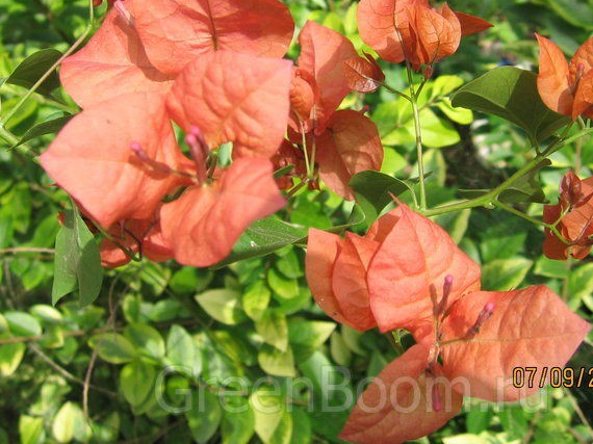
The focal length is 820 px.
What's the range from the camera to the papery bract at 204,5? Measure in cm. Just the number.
19.4
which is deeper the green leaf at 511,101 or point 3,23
point 3,23
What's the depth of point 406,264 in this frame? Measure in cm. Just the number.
19.4
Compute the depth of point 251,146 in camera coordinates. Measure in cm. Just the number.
18.1
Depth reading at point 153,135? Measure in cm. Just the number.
18.4
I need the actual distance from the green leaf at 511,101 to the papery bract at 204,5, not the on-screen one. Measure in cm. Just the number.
8.3
